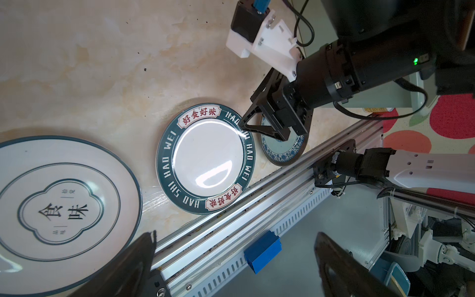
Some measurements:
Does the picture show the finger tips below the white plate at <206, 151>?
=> yes
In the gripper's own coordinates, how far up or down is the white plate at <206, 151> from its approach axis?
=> 5.7 centimeters down
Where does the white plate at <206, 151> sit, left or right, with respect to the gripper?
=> left
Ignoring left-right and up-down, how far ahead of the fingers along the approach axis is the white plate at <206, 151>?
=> 20.4 centimeters
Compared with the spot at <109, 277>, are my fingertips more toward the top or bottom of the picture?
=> top
